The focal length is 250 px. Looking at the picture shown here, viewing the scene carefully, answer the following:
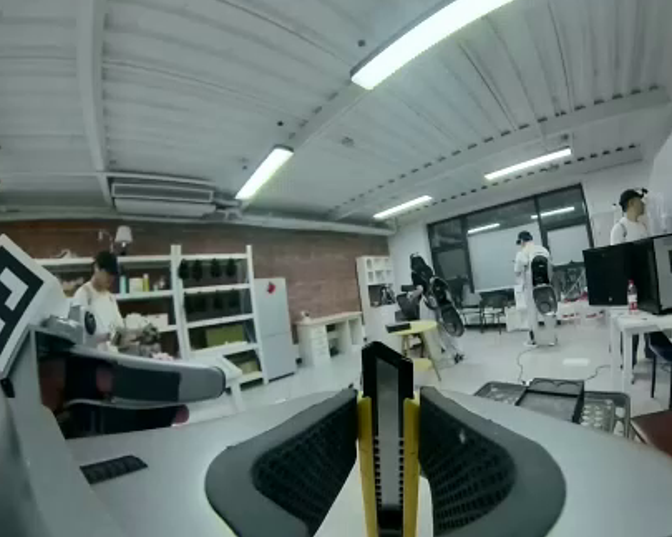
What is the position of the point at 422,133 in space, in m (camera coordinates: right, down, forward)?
(0.972, -1.620, 2.630)

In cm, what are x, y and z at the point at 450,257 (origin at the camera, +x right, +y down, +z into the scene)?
(252.3, -24.4, 515.4)

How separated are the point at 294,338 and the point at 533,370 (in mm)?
3775

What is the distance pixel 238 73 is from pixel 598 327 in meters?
5.366

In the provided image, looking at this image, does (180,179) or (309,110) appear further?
(180,179)

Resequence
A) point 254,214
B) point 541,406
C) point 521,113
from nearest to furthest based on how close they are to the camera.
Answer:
point 541,406 < point 521,113 < point 254,214

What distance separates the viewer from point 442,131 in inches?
101.41

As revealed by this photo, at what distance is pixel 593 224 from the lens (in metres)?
2.860

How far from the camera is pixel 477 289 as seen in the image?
15.857 feet

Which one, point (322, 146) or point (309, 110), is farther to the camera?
point (322, 146)

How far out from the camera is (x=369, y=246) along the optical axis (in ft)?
19.443

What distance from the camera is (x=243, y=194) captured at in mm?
3043

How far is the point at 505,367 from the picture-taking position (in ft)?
7.945

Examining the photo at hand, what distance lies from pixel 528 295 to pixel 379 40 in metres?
3.356

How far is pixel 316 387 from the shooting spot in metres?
3.126

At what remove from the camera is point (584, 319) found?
2.779 meters

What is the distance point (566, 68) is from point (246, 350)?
502.7 cm

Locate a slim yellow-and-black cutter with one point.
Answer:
[387,459]
